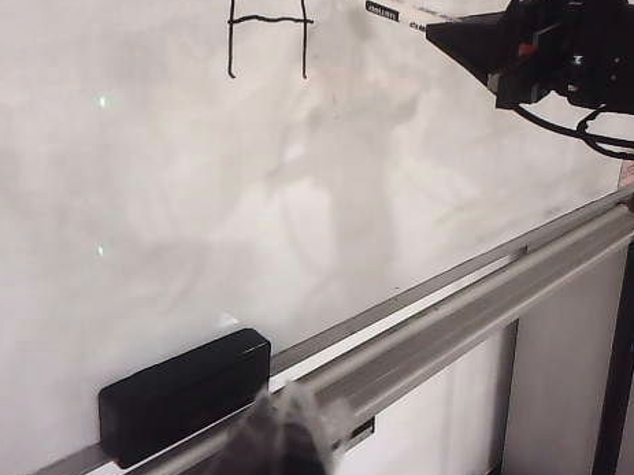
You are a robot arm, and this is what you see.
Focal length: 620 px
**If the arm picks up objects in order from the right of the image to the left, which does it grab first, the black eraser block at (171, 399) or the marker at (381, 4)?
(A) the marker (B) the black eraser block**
A

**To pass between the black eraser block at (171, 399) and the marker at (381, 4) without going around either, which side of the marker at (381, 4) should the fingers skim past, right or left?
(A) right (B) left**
B

